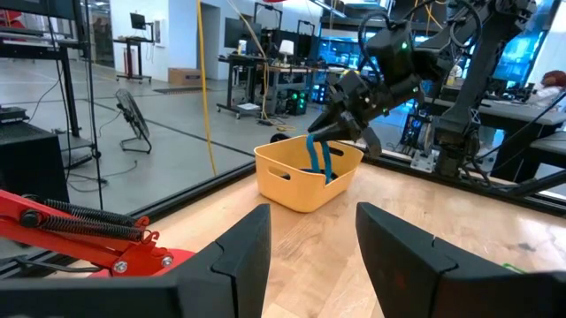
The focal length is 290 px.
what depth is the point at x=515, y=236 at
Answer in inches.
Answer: 19.0 in.
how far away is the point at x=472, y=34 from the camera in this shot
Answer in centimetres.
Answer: 56.0 cm.
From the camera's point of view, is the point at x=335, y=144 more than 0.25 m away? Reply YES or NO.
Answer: YES.
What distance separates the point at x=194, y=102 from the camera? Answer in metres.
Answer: 5.129 m.
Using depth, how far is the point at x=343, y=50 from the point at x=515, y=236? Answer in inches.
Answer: 185.4 in.
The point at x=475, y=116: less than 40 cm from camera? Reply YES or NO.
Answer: NO.
